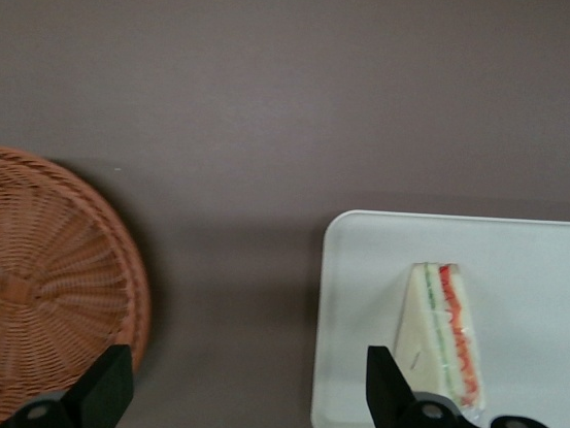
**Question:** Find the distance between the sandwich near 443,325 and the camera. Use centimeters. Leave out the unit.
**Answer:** 38.3

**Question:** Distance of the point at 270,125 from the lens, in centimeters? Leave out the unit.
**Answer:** 41.2

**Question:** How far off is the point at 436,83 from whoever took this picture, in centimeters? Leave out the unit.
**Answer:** 41.1

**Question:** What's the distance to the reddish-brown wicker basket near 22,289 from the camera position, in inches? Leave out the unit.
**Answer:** 16.3

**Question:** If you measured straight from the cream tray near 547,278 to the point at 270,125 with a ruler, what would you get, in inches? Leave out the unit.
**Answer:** 13.6

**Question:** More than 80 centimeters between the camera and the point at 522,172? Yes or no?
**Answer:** No

